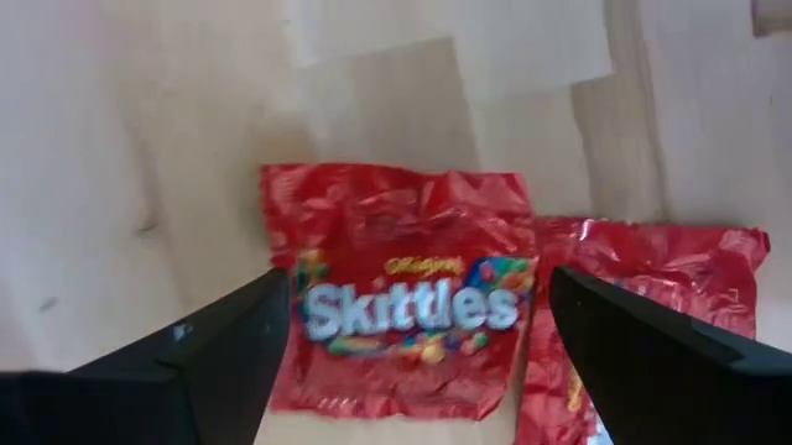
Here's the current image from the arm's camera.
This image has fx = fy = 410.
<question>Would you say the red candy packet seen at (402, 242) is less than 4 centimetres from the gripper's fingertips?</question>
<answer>yes</answer>
